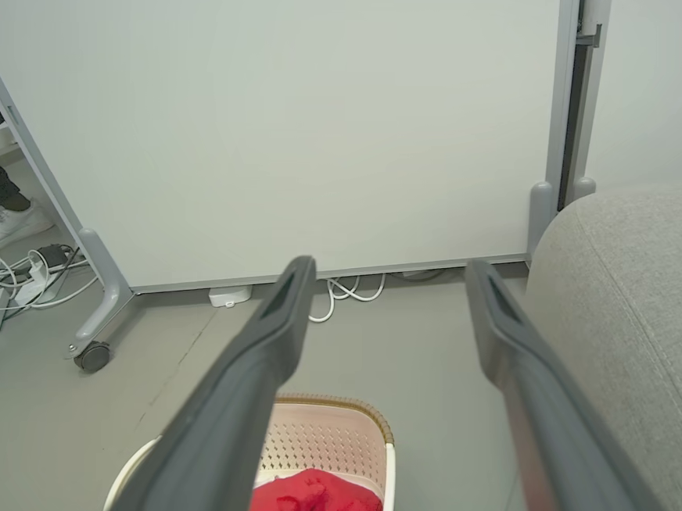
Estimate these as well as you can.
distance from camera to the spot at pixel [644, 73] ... 54.7 cm
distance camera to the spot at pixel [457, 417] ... 59.2 cm
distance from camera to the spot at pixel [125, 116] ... 72.9 cm
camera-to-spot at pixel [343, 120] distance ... 67.5 cm
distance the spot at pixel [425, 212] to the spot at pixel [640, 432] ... 56.9 cm
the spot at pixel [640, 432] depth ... 22.2 cm
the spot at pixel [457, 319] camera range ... 76.8 cm
